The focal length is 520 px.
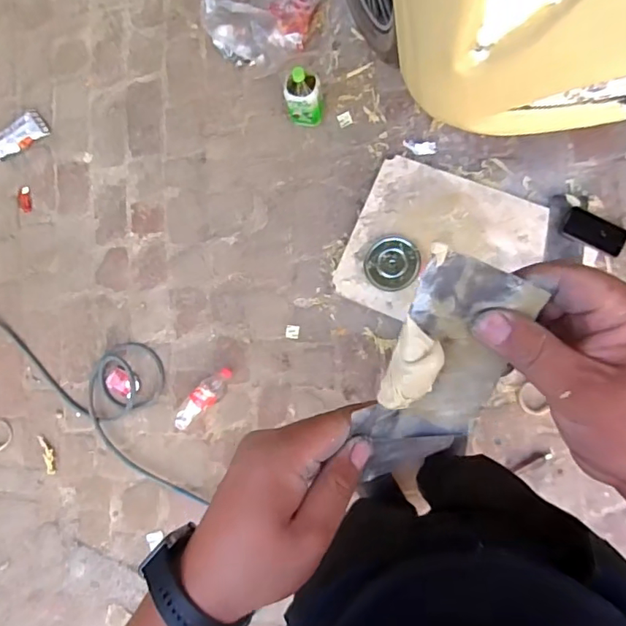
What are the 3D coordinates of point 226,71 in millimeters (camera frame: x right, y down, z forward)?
(-253, -683, 1525)

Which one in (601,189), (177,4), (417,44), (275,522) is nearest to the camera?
(275,522)

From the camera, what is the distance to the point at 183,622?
0.275 metres

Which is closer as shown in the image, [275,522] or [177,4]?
[275,522]

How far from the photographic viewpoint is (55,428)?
1.487 metres

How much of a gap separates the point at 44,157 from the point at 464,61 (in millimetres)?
1228

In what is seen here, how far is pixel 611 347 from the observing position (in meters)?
0.278

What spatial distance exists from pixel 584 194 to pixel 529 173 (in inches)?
5.55

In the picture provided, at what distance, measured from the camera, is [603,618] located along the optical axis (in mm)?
372

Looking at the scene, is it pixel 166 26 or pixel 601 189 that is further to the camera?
pixel 166 26

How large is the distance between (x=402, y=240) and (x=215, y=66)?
2.455 ft

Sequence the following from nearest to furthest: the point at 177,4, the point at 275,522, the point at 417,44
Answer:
the point at 275,522, the point at 417,44, the point at 177,4

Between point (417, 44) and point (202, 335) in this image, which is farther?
point (202, 335)

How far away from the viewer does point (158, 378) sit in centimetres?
146.5

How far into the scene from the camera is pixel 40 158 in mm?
1551

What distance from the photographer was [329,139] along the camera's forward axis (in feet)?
4.803

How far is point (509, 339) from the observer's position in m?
0.287

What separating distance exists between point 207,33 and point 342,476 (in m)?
1.532

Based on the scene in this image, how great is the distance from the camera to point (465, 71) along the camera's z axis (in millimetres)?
976

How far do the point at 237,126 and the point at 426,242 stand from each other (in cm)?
62.8

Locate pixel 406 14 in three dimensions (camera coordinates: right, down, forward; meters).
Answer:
(0.161, -0.525, 0.982)

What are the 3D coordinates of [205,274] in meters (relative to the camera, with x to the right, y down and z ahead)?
(-0.310, -0.108, 1.480)

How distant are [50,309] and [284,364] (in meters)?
0.742
